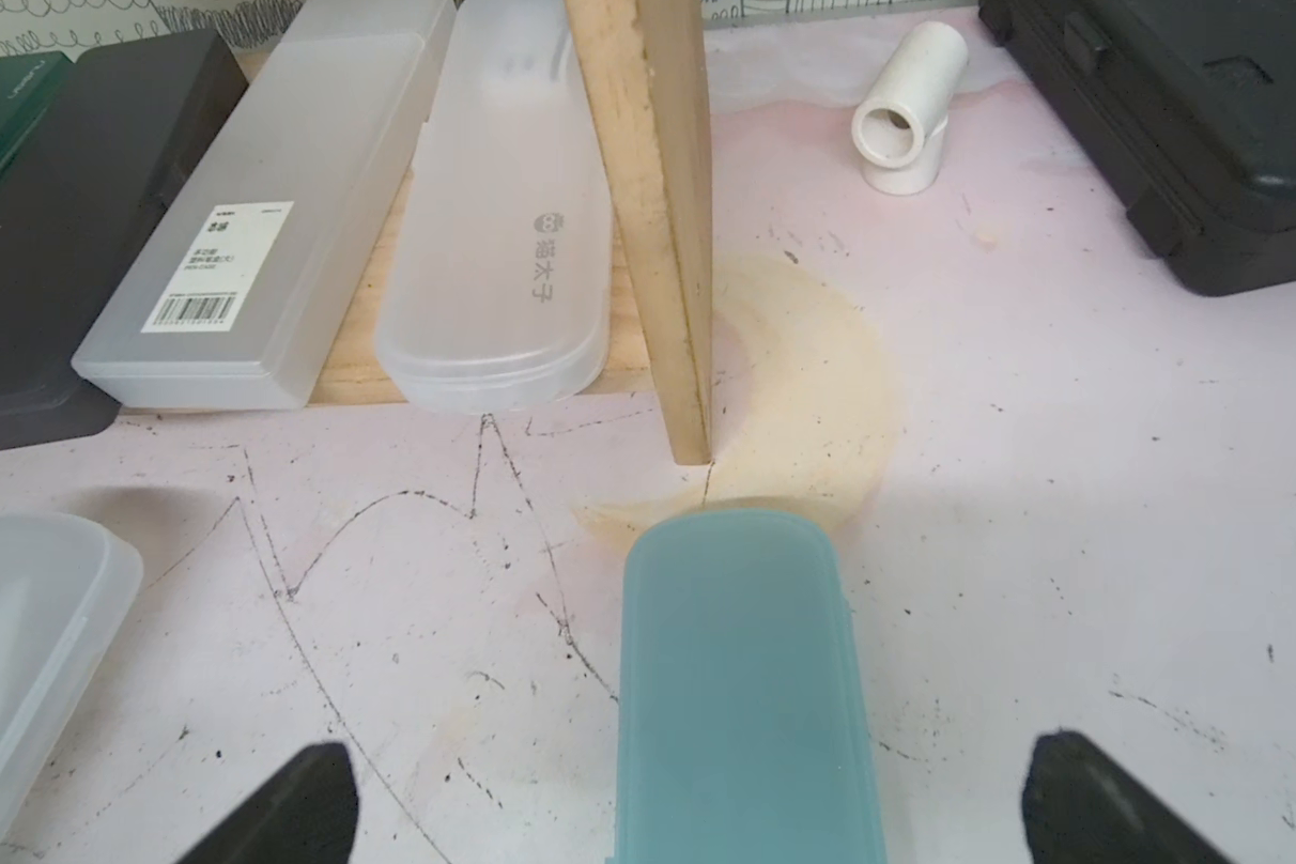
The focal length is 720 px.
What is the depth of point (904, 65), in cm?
32.4
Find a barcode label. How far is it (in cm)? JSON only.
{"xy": [240, 230], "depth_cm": 25.6}
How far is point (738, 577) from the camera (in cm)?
24.3
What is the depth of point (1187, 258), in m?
0.295
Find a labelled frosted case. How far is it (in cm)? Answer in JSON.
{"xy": [218, 323], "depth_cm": 23.1}
